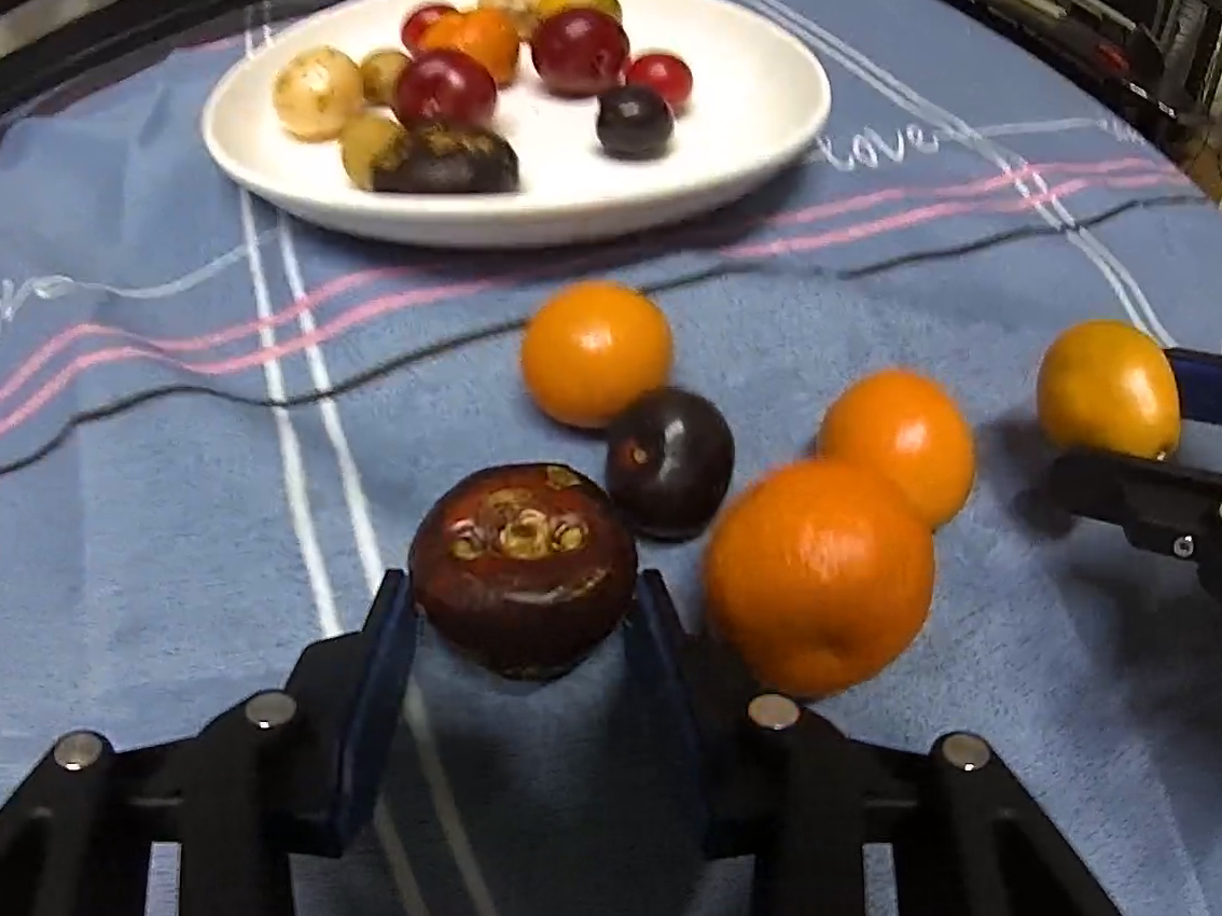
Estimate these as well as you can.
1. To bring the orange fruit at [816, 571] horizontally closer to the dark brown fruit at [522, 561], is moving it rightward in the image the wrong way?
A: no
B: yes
B
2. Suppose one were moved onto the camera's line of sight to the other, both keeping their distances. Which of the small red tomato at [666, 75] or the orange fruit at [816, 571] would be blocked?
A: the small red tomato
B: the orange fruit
A
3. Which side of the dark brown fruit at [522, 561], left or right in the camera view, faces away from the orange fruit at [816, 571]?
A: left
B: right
A
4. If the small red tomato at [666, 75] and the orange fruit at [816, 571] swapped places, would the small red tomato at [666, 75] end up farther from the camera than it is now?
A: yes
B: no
B
